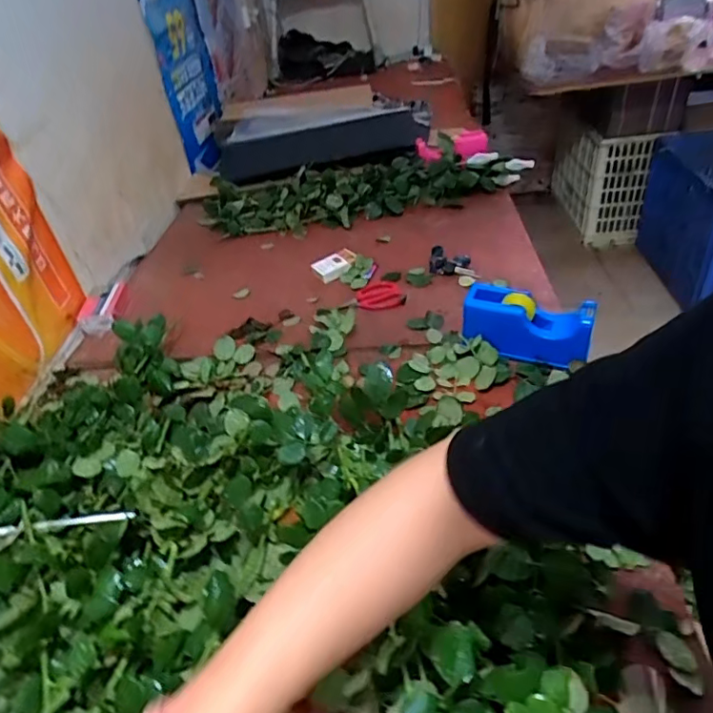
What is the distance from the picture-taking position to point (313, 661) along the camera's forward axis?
0.312m

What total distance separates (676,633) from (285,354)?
678 millimetres

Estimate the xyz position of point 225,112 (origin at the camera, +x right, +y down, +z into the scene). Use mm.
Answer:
(-590, -1100, 2449)

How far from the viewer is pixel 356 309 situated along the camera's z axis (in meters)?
1.063

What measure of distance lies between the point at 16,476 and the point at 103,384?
11.70 inches

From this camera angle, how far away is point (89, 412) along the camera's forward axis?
814 mm

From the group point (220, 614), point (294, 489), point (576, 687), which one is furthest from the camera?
point (294, 489)

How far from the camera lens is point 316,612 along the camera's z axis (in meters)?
0.318

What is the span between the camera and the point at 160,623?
0.578 m

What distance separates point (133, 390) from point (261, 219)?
0.823 metres

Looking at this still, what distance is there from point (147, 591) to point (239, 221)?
1.121m

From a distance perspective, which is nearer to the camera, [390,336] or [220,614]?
[220,614]

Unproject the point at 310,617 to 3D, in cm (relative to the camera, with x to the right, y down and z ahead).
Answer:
(-2.7, 15.2, 31.7)

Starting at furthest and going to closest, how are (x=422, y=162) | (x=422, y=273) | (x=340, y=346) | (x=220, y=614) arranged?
1. (x=422, y=162)
2. (x=422, y=273)
3. (x=340, y=346)
4. (x=220, y=614)

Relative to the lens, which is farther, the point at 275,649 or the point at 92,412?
the point at 92,412

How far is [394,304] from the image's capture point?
106.8cm

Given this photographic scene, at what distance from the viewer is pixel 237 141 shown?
2.195m

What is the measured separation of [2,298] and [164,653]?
70.3cm

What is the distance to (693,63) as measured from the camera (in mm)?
2274

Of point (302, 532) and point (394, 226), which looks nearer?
point (302, 532)

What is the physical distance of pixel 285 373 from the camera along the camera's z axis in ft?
3.082

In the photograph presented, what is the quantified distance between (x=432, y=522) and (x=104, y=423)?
648 millimetres

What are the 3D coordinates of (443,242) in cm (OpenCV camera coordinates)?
(23.6, -30.8, 147.1)
